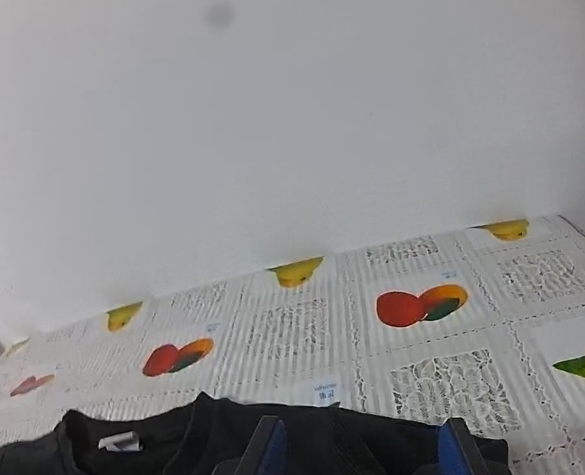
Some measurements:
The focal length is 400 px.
**Question:** Which is closer: the point at (390, 403), the point at (218, 89)?
**Answer:** point at (390, 403)

**Question:** Depth of the point at (202, 129) from the viewer in cm? Number only.
**Answer:** 42.1

**Question:** What's the depth to the point at (25, 439) in cm? Number only.
**Answer:** 32.7

